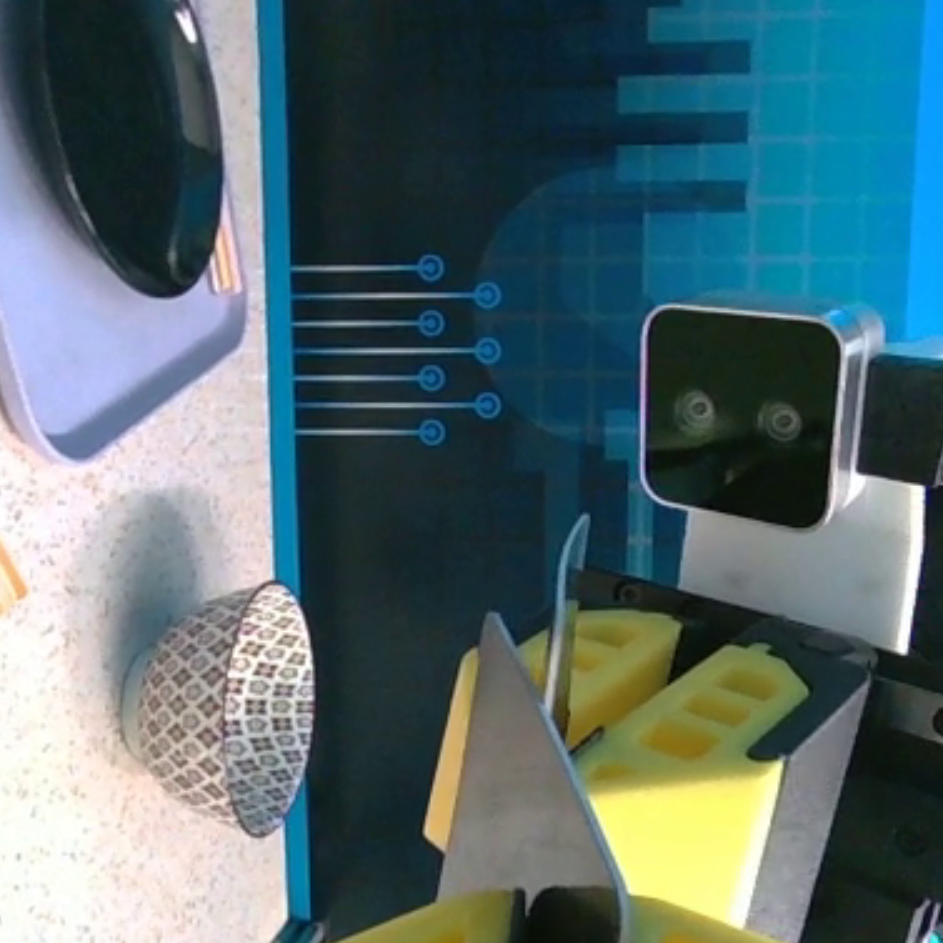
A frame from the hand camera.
If this picture were projected onto a screen, which side would the shiny black dish at <128, 123> be on for the audience in front: right or left?
a: right
b: left
b
Which side edge, right or left, could the shiny black dish at <128, 123> reach only after the longer sideways trip?
a: right
b: left
a
